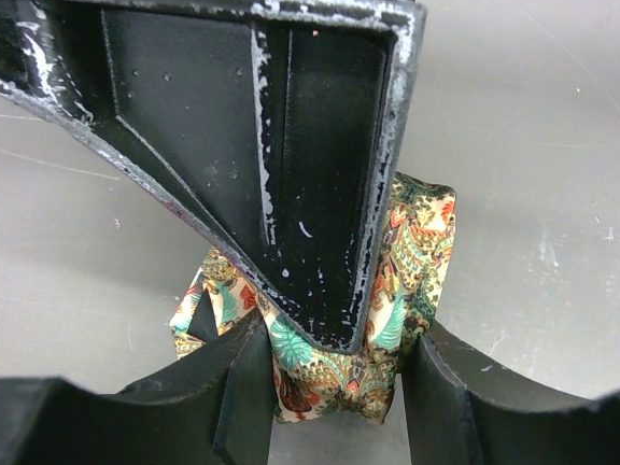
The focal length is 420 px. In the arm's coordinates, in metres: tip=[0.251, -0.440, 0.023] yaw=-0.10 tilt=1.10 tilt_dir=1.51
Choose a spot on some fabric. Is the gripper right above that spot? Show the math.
Fabric: pixel (320, 382)
Going straight down, the gripper lands at: (340, 309)
Offset right in the picture ≈ -0.003 m
Offset up in the picture ≈ -0.023 m
Picture right, in the arm's axes = (cos(yaw), sin(yaw)) = (cos(-0.10), sin(-0.10)) = (0.995, -0.100)
Picture up, in the arm's axes = (-sin(yaw), cos(yaw)) = (0.100, 0.995)
Move = offset right * picture right + offset up * picture up = -0.003 * (0.995, -0.100) + (-0.023) * (0.100, 0.995) = (-0.005, -0.023) m
Goal = tip + move = (0.251, -0.440) + (-0.005, -0.023) = (0.246, -0.463) m
Length of the move = sqrt((-0.005)^2 + (-0.023)^2) = 0.024 m
Lined up (within 0.02 m)? 0.024 >= 0.02, so no
